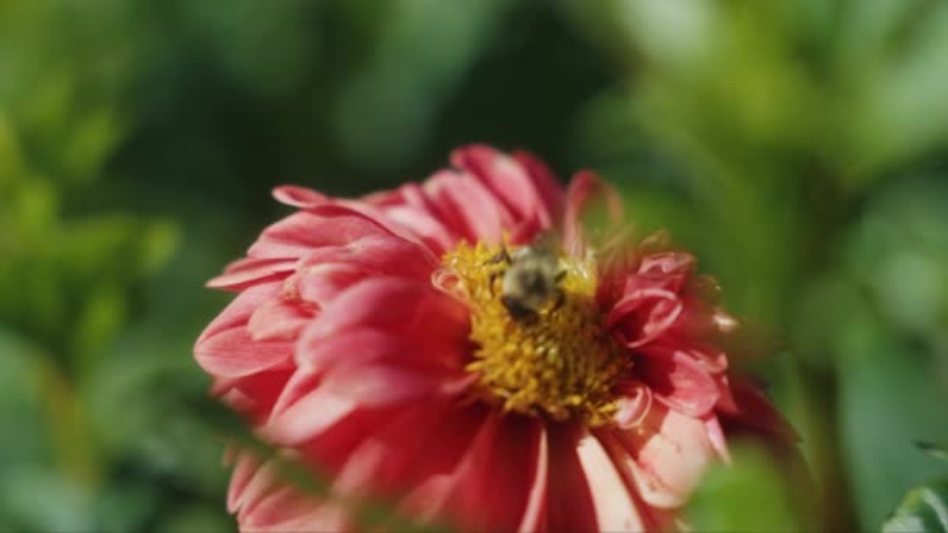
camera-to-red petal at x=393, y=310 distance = 277 mm.
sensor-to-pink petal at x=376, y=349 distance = 268 mm.
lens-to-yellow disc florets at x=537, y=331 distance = 310 mm.
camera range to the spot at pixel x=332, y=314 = 270 mm.
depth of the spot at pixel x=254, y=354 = 290 mm.
